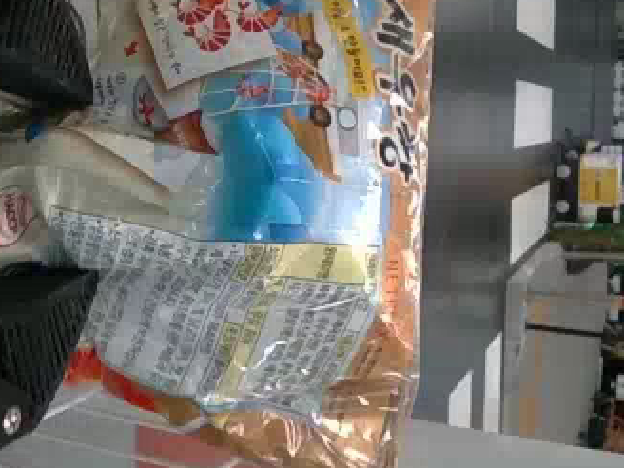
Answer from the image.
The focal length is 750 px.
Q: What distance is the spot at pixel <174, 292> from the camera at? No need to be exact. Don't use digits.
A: one hundred forty-nine millimetres
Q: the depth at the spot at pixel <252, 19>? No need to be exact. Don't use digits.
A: one hundred forty-eight millimetres
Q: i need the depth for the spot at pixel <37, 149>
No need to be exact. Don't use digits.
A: one hundred forty-three millimetres
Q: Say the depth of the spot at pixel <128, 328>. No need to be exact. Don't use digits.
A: one hundred fifty-four millimetres
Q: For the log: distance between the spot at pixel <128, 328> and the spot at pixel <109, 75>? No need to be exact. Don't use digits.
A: fifty-one millimetres
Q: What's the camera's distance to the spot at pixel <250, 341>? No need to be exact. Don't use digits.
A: one hundred fifty-three millimetres
